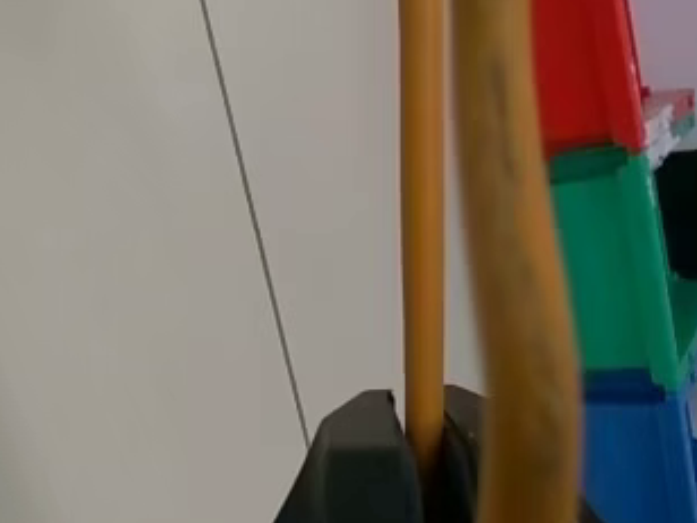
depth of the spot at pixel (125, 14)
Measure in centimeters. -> 25.5 cm
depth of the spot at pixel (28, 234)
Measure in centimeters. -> 21.7 cm
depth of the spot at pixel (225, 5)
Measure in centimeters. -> 29.5 cm
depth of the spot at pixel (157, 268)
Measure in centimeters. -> 25.7 cm
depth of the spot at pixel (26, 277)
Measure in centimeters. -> 21.5 cm
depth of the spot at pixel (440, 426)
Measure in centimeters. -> 8.0 cm
